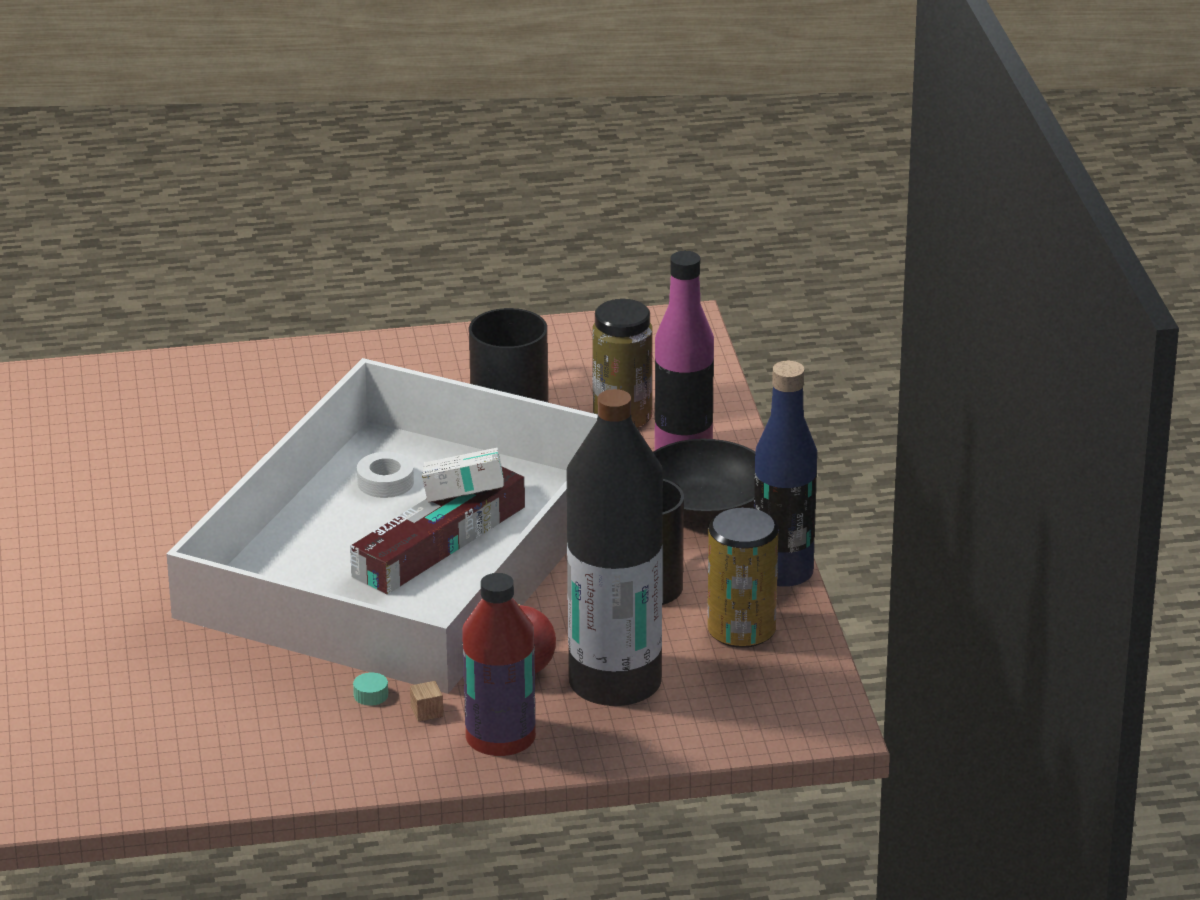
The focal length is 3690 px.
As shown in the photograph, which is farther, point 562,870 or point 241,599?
point 562,870

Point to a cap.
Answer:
(370, 688)

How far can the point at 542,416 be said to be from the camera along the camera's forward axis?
3770 millimetres

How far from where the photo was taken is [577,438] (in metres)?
3.77

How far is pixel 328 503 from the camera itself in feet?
12.28

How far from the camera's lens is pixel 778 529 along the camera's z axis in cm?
349.2

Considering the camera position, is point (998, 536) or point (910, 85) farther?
point (910, 85)

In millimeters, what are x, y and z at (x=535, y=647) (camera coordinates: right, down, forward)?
(-60, 185, 3456)

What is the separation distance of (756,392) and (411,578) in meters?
2.17

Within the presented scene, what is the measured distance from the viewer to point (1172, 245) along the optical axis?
6.13 meters

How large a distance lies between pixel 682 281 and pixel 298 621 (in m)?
0.53

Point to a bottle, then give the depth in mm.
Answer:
(788, 475), 3549 mm

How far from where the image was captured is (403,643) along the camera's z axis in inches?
136.32

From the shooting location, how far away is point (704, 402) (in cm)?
376.7

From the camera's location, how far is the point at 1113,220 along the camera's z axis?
3344 mm

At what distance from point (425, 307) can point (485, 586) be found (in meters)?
2.68

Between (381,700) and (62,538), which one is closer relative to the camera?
(381,700)

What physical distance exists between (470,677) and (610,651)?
0.472 ft

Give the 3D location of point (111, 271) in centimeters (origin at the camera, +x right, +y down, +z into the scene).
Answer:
(-80.3, -29.4, 607.5)
